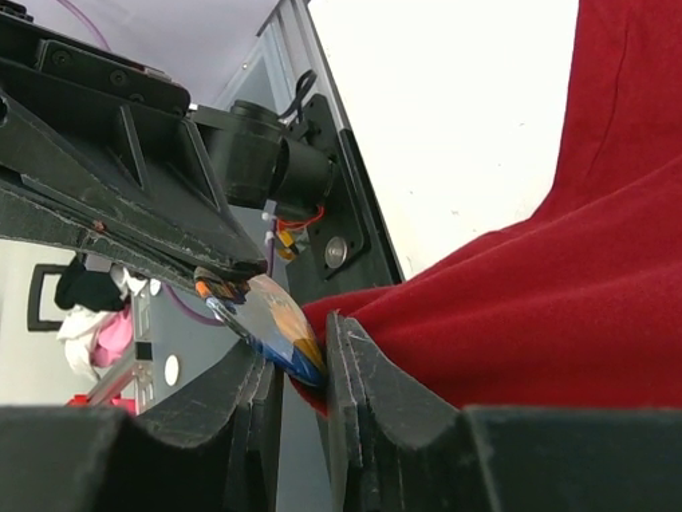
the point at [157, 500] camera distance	35mm.
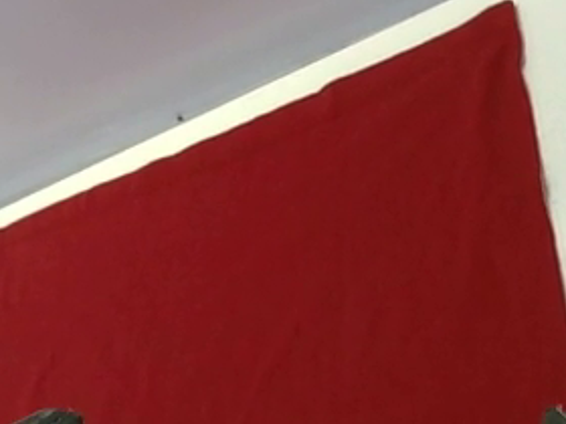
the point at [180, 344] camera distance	509mm.
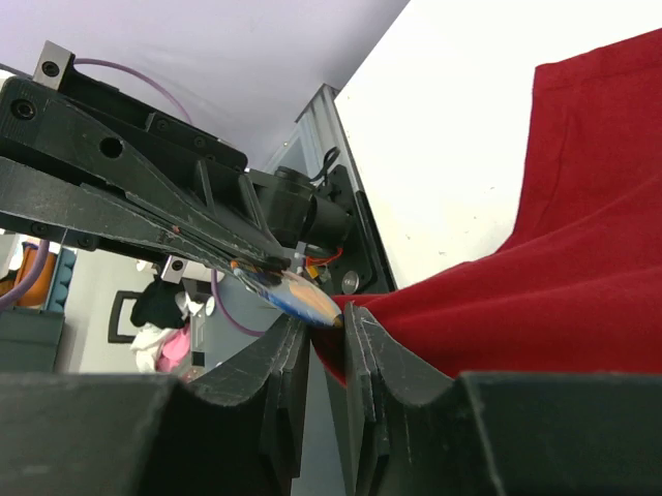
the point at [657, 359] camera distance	227mm.
